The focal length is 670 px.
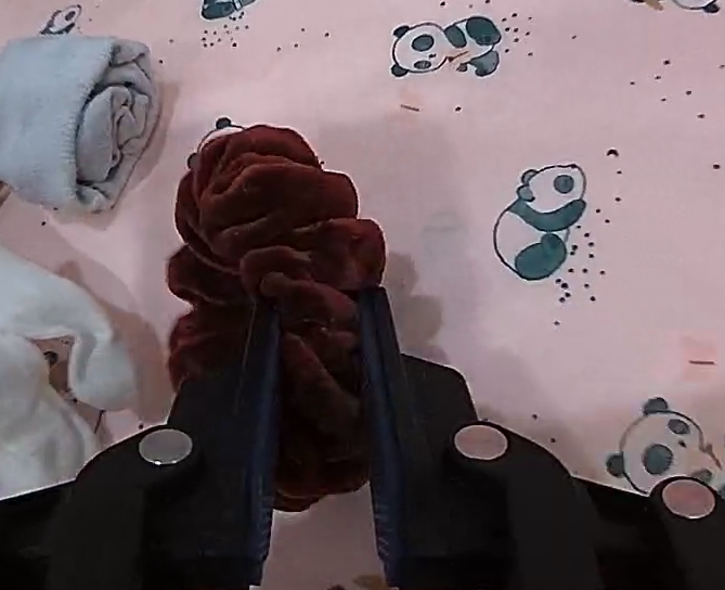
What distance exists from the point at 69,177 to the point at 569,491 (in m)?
0.16

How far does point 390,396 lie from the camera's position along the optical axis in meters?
0.09

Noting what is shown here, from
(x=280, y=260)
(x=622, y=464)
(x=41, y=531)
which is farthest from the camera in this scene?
(x=622, y=464)

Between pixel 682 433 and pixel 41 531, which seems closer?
pixel 41 531

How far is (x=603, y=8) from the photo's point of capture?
0.587 ft

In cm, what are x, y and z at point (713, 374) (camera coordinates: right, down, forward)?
(8.0, 2.2, 14.0)

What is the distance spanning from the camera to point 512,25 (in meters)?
0.19

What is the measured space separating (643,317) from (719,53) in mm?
81

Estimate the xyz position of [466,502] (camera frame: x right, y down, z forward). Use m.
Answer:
(0.013, 0.025, 0.079)

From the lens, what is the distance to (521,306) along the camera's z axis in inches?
6.27

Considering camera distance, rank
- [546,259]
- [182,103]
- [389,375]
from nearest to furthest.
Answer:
[389,375] < [546,259] < [182,103]

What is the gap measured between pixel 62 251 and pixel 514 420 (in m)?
0.15

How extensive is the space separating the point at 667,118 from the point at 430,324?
0.08m

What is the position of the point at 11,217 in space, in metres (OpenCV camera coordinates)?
(-0.127, -0.024, 0.220)

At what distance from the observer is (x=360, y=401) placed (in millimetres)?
114

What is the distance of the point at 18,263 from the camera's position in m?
0.14

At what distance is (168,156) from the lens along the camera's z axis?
20.8 centimetres

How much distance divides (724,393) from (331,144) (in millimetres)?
126

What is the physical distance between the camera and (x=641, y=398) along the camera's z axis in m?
0.14

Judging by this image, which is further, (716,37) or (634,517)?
(716,37)

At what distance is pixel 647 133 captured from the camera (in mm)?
163

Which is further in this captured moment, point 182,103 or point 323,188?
point 182,103

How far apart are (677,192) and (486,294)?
55 millimetres
